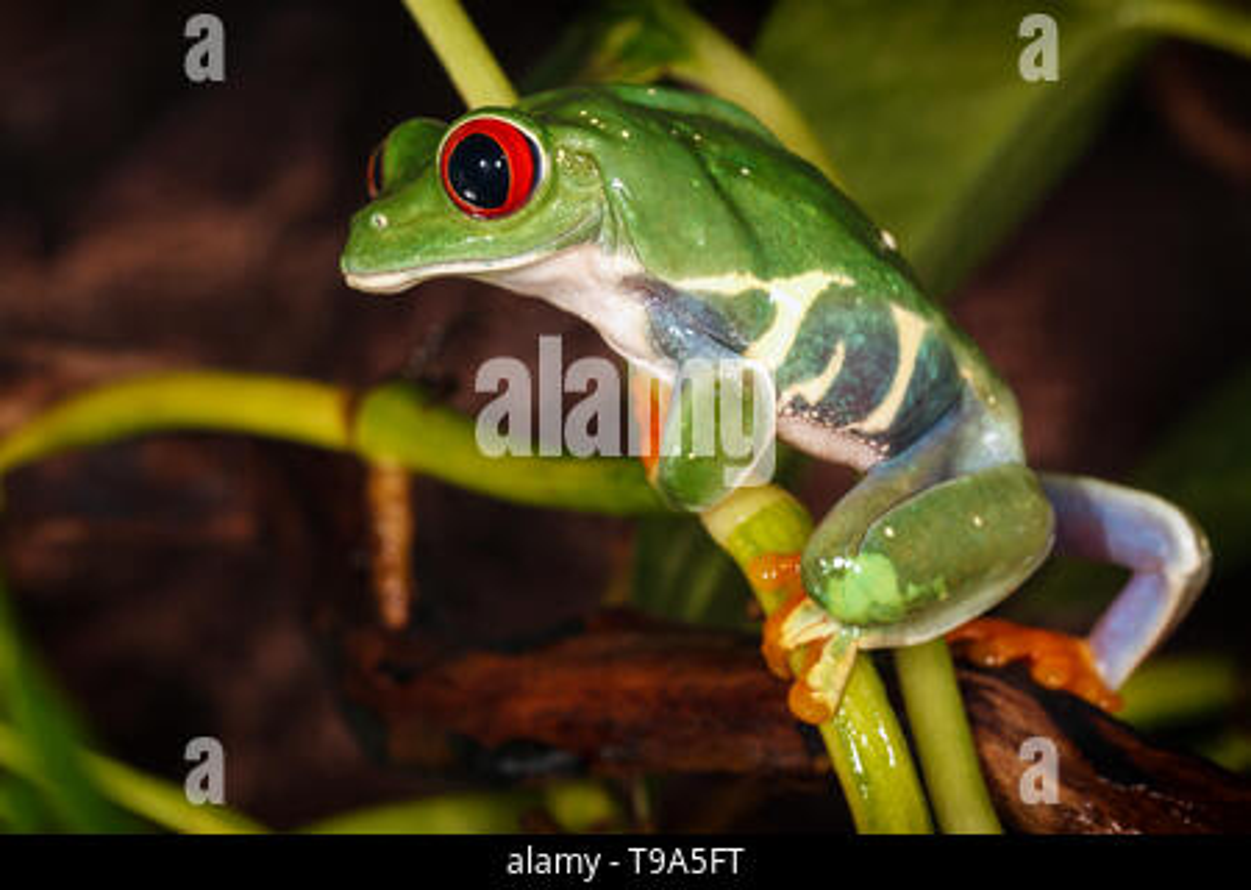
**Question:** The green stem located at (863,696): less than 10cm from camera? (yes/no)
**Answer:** no

